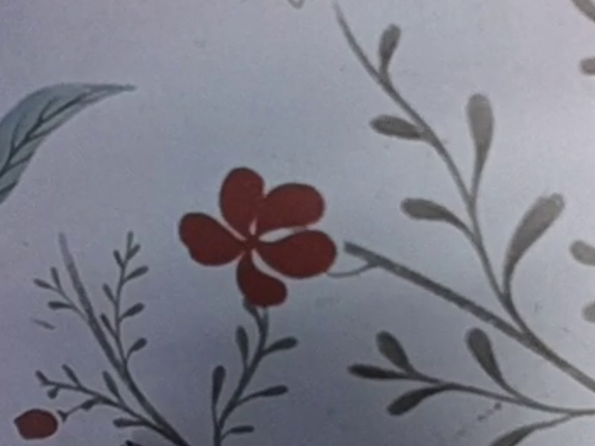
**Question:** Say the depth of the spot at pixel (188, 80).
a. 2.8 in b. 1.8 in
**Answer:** a

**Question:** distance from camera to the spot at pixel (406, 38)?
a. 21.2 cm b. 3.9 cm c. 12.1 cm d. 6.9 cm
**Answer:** d

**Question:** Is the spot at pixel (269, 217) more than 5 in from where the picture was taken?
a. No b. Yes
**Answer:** a

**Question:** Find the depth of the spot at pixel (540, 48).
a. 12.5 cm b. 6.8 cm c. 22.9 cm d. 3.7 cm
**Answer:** b

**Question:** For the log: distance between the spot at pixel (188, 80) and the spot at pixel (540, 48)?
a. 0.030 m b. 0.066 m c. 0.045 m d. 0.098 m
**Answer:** c

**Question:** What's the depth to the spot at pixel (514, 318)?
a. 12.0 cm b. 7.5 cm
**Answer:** b

